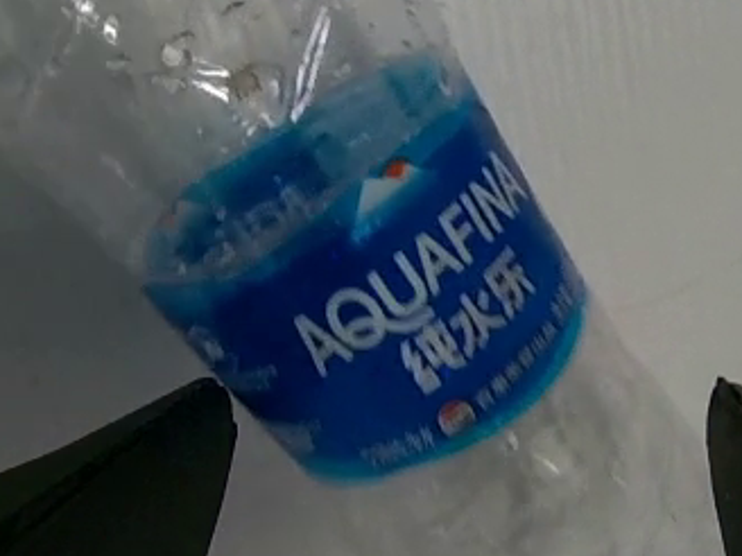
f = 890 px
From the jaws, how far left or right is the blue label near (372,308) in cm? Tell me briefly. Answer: Maybe 1.1cm to the left.
